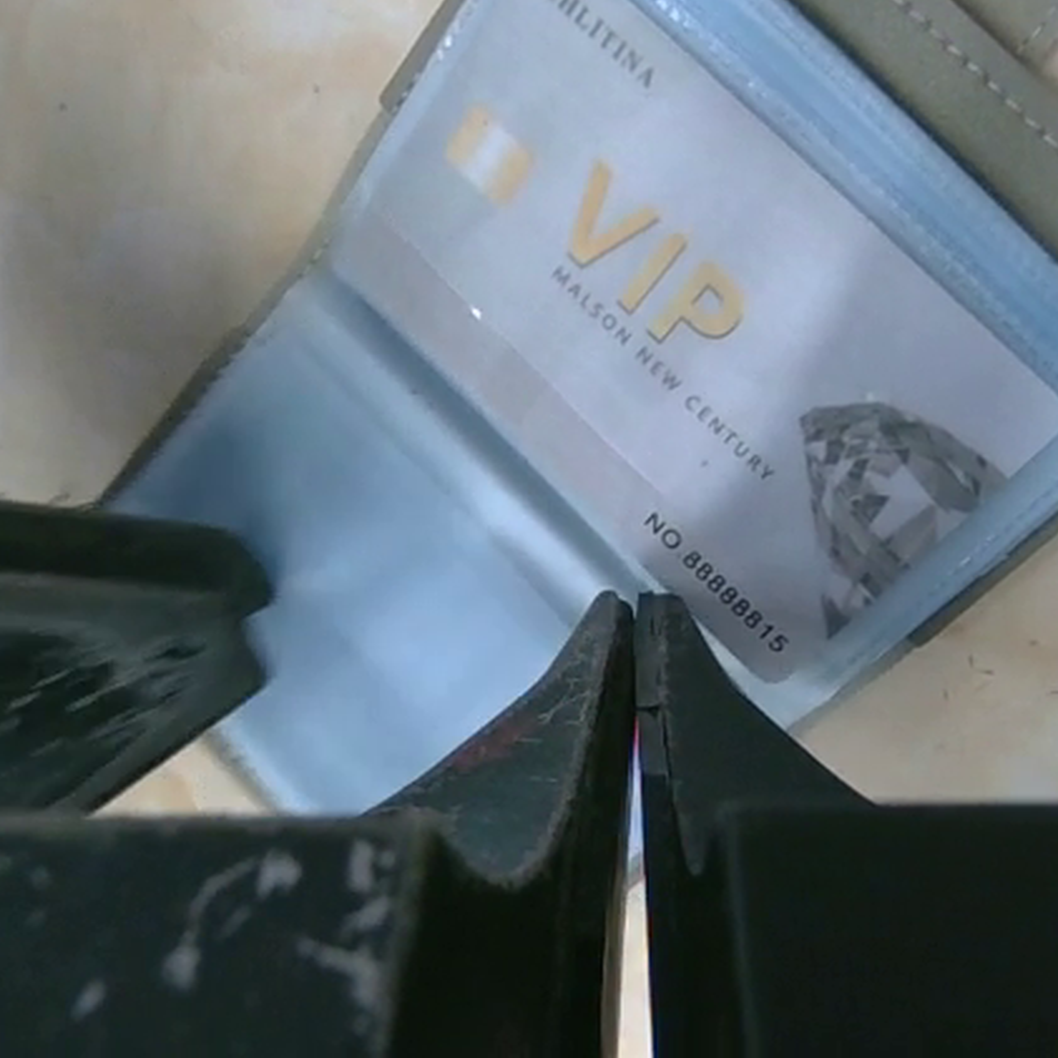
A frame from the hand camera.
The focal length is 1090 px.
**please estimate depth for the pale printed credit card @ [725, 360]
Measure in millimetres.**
Looks like 137mm.

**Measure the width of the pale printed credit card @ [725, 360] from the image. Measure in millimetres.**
The pale printed credit card @ [725, 360]: about 53mm.

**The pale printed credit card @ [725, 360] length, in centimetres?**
I'd put the pale printed credit card @ [725, 360] at 9.0cm.

